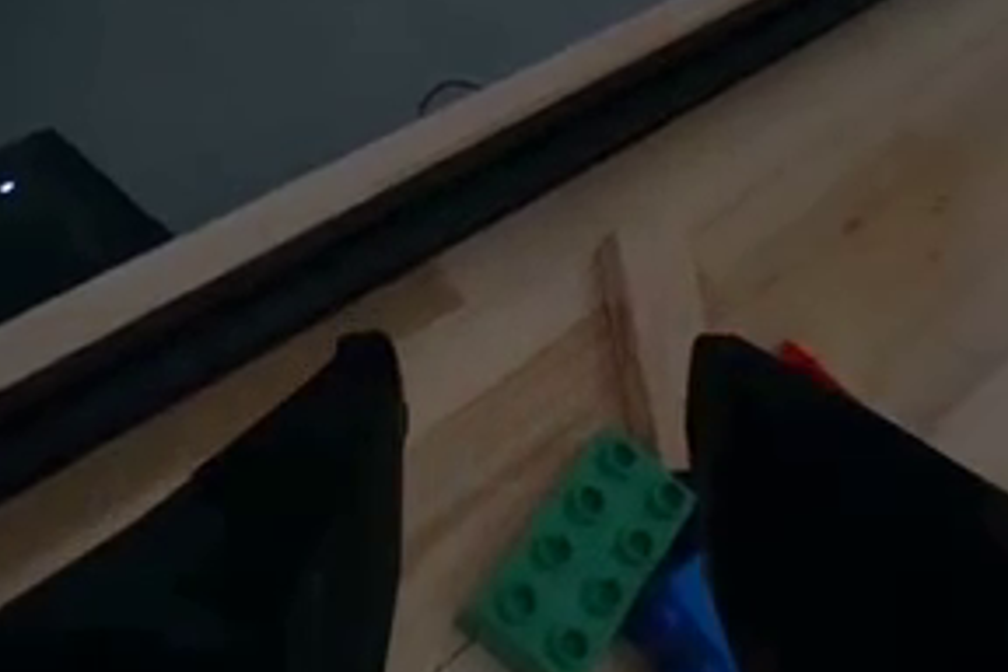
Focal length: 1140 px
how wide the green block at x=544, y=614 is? 3.1 centimeters.
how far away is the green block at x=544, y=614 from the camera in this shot 27.6 centimeters.
